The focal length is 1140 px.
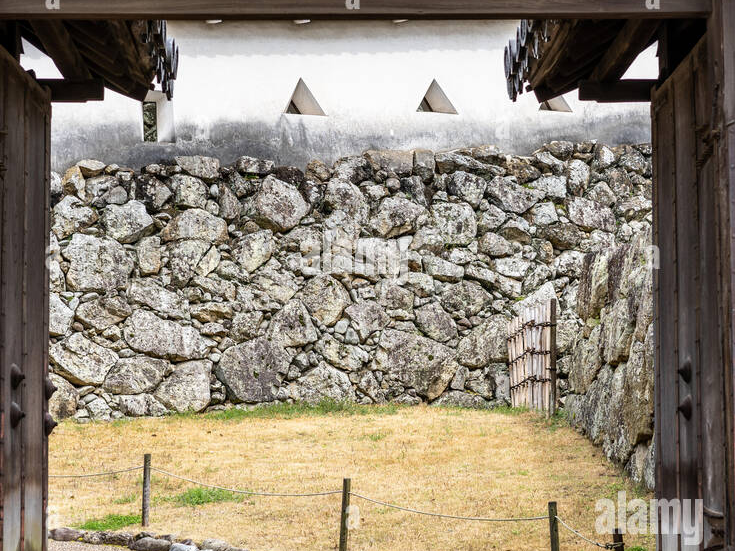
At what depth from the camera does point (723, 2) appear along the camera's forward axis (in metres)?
4.95

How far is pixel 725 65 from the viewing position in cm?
493

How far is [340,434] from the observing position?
1616cm

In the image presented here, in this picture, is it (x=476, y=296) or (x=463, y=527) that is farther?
(x=476, y=296)

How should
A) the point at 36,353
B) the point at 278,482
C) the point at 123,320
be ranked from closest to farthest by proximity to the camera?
the point at 36,353
the point at 278,482
the point at 123,320

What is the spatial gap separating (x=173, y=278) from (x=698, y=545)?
14978 mm

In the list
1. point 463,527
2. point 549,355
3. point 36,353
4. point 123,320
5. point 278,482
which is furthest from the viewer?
point 123,320

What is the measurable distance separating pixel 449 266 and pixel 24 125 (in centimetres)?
1427

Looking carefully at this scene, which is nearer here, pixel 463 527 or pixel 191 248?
pixel 463 527

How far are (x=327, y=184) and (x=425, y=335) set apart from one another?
3.23 metres

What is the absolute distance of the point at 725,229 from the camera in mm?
4896

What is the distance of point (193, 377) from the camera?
1905cm

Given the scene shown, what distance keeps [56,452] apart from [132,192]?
5.57 m

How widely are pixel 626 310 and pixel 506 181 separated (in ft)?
25.1

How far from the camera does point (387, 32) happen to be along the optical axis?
67.7ft

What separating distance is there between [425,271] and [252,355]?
341cm

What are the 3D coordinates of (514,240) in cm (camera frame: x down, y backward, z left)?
(-62, -2049, -263)

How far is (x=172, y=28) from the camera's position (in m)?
21.3

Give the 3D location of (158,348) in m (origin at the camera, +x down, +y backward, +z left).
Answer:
(1.23, -19.20, 3.53)

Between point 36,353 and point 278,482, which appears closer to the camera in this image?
point 36,353

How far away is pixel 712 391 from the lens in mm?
5382

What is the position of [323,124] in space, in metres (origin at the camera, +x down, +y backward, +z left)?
(-2.74, -20.77, 0.80)

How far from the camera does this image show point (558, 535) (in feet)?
34.7
